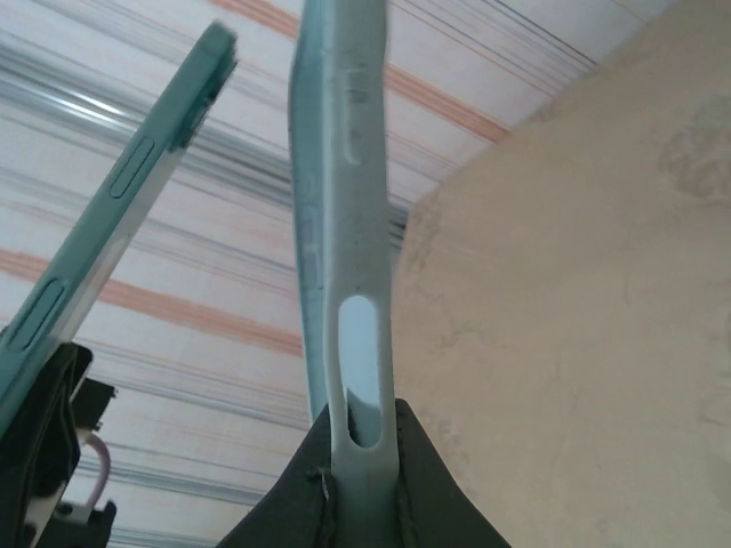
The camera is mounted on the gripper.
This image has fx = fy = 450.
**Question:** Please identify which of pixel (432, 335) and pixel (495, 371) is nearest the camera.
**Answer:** pixel (495, 371)

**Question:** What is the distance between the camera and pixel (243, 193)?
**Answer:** about 73.2 cm

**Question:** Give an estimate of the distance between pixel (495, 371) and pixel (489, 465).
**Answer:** about 8.2 cm

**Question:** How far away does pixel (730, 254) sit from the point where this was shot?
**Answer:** about 25.9 cm

